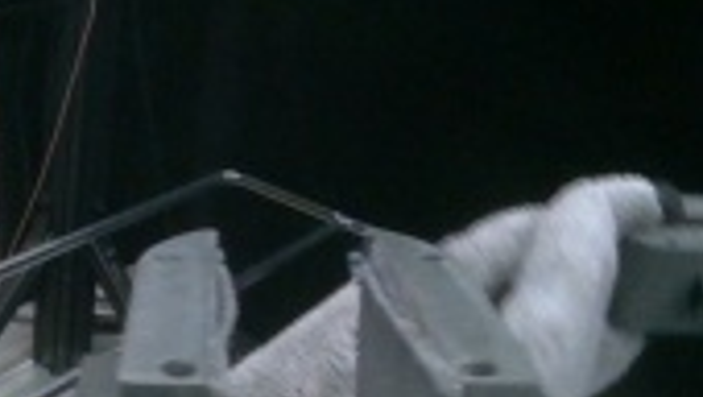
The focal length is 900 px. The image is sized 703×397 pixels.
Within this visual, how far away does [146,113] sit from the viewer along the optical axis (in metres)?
1.43

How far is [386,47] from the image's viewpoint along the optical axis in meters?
1.28

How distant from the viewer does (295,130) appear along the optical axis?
4.570 ft

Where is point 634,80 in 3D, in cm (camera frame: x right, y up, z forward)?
(32.4, 13.6, 113.3)

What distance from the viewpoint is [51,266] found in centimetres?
144.7

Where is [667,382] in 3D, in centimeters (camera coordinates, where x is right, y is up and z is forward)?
(40.4, -24.2, 123.7)

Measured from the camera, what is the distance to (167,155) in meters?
1.48

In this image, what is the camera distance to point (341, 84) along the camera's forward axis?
133.7cm

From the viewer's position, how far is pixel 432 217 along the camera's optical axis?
1.32 metres

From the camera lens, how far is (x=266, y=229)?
1.40m

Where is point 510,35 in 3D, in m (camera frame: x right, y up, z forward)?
(0.193, 0.203, 1.193)

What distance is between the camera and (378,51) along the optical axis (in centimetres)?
129.2
